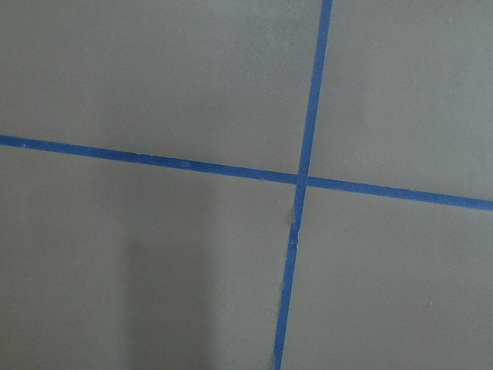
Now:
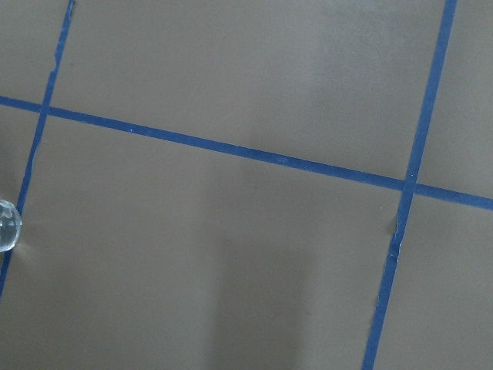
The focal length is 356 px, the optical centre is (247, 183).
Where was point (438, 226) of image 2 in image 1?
[329, 213]
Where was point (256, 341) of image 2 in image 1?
[176, 338]
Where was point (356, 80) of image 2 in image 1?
[247, 83]
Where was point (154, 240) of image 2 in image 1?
[63, 256]
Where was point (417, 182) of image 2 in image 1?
[308, 175]
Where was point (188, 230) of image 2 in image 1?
[98, 242]
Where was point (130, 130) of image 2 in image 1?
[23, 145]
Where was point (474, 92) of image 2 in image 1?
[351, 90]
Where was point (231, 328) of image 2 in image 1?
[151, 330]
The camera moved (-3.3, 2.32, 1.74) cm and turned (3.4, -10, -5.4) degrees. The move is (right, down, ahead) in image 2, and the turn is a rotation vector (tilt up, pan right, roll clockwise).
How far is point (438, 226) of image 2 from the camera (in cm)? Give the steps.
In image 1: (329, 213)
Lens distortion: small
Without the rotation = (329, 213) rotated by (-3.4, 10, 5.4) degrees = (394, 248)
Shift in x = 394 - 438 = -44 px
Pixels from centre = 394 - 247 = 147 px
Depth = (focal length × move right - pixels from centre × move ahead) / shift = (356 × (-3.3) - 147 × 1.74) / (-44) = (-1174.8 - 255.78) / (-44) = -1430.58 / (-44) = 32.5 cm
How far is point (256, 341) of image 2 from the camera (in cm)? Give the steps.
In image 1: (176, 338)
Lens distortion: small
Without the rotation = (176, 338) rotated by (-3.4, 10, 5.4) degrees = (223, 355)
Shift in x = 223 - 256 = -33 px
Pixels from centre = 223 - 247 = -24 px
Depth = (focal length × move right - pixels from centre × move ahead) / shift = (356 × (-3.3) - (-24) × 1.74) / (-33) = (-1174.8 - (-41.76)) / (-33) = -1133.04 / (-33) = 34.3 cm
